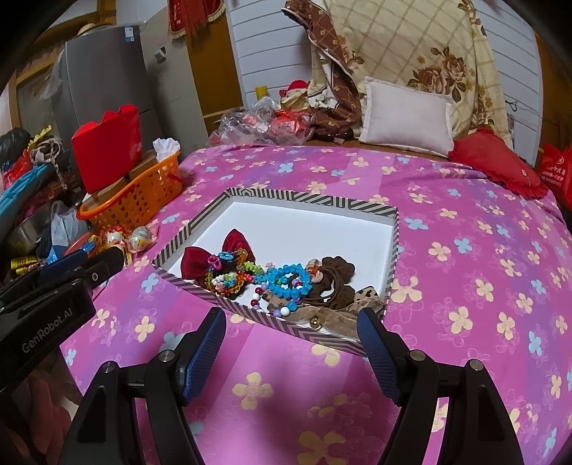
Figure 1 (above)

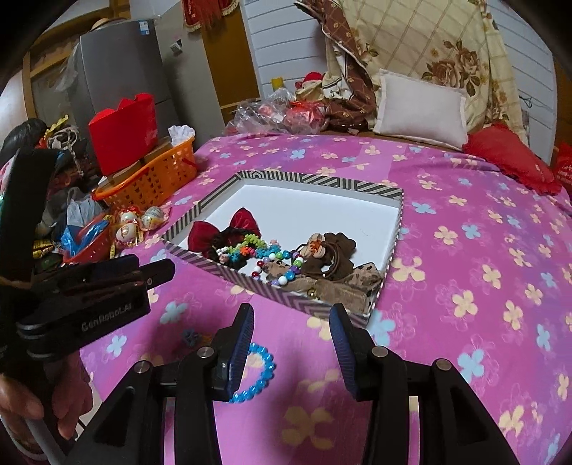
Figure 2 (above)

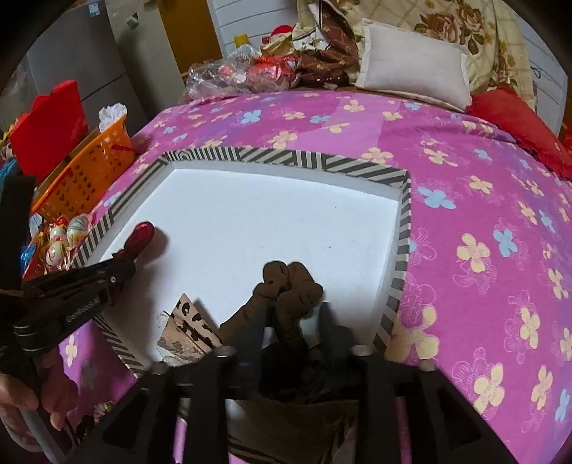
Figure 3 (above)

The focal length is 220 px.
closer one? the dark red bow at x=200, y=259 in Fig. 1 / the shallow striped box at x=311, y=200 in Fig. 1 The dark red bow
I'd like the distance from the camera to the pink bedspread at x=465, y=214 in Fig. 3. Around 6.7 inches
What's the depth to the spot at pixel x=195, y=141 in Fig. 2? Around 58.6 inches
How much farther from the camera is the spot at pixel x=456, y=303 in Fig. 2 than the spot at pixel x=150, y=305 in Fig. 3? 1.0 inches
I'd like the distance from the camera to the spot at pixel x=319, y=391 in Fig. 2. Around 6.5 inches
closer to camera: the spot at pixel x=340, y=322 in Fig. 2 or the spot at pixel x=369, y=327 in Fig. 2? The spot at pixel x=340, y=322 in Fig. 2
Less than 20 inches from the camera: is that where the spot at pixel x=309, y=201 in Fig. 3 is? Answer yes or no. Yes
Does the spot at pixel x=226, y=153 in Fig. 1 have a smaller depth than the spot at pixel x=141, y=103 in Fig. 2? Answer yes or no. No
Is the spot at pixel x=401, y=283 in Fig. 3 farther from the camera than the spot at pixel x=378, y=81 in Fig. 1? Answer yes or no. No
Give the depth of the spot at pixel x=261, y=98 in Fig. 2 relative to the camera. Around 42.2 inches
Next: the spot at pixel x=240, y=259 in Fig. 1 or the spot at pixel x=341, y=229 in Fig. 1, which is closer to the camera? The spot at pixel x=240, y=259 in Fig. 1
